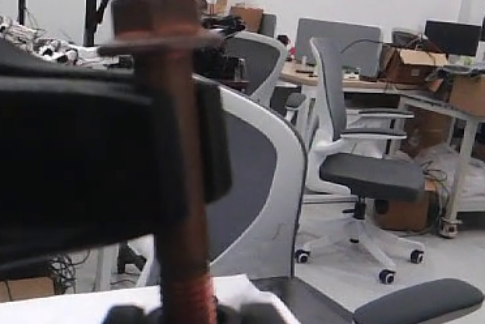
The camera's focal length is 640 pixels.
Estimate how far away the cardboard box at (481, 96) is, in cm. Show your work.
Real size ≈ 21.2 cm
Edges: (479, 116), (484, 74)
Size in pixels = sqrt((484 - 479)^2 + (116 - 74)^2) = 42 px
Depth = focal length * real size / size in pixels = 640 * 21.2 / 42 = 323.0 cm
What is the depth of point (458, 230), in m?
3.595
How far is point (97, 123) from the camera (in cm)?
10.5
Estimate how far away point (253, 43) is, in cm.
303.2
